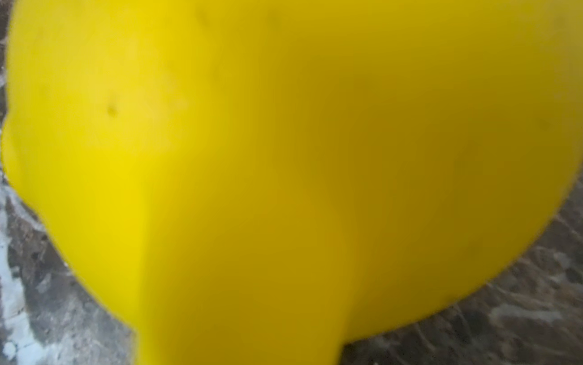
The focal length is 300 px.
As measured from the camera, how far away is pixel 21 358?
98 mm

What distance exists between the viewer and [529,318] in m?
0.118

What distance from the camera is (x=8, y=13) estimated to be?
0.155 m

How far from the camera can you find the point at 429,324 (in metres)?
0.114

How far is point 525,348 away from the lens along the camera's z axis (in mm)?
115

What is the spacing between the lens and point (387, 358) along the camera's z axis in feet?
0.357

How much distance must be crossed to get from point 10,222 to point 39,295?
34 millimetres

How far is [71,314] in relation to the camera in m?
0.104

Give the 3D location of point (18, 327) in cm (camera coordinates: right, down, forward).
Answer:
(-10.1, 5.0, 10.1)

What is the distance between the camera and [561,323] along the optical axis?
11.9 cm

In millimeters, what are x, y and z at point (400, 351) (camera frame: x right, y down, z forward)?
(36, 53, 110)

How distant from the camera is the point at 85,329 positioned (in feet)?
0.336

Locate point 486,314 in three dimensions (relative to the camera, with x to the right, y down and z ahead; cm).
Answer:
(6.7, 4.3, 11.7)
